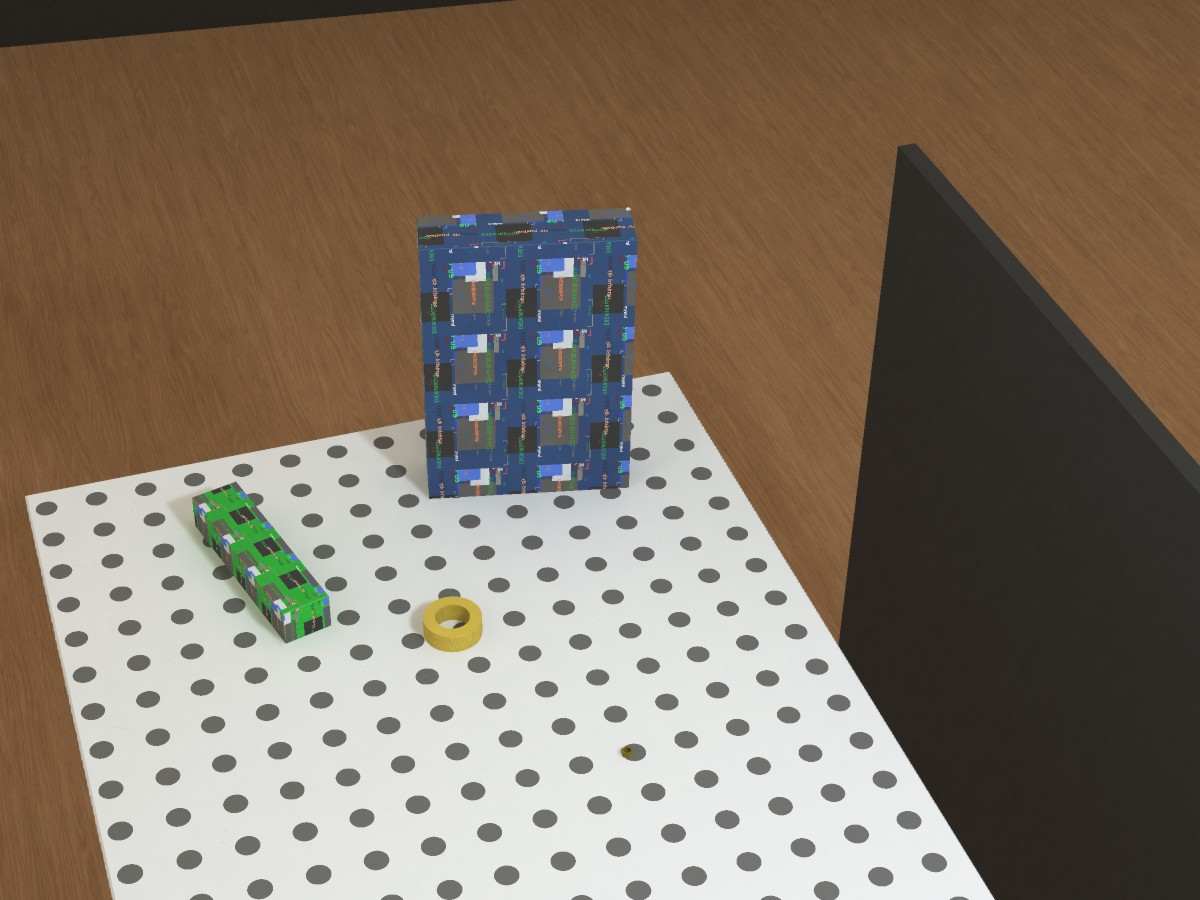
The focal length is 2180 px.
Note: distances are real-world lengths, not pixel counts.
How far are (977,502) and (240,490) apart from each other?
0.743m

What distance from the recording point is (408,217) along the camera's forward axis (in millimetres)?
3748

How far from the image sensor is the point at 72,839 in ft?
8.687

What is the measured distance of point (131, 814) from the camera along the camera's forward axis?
1.817m

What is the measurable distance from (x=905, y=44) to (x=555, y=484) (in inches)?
93.04

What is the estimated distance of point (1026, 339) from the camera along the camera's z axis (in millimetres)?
2058

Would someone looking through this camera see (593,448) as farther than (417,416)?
No

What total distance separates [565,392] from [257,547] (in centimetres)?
32.4

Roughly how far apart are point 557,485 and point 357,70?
2.176 metres

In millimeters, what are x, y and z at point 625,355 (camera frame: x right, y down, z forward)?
(24, -89, 2059)

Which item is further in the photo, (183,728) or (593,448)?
(593,448)

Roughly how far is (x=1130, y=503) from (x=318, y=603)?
73.0cm

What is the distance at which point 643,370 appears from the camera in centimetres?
341.5

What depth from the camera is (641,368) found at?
3419mm

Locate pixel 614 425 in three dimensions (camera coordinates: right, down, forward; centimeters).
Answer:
(1.4, -2.4, 211.0)

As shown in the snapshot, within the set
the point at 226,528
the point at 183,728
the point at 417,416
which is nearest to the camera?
the point at 183,728

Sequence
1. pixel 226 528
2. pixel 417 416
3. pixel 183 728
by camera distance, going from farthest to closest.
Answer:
pixel 417 416
pixel 226 528
pixel 183 728

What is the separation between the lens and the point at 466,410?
6.819 ft

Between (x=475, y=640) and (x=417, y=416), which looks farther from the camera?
(x=417, y=416)

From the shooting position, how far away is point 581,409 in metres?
2.093

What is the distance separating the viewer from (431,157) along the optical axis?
390.3 centimetres

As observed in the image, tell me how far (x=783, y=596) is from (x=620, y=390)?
25.0 cm

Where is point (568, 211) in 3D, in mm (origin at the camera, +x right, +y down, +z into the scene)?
(-29, -220, 2014)
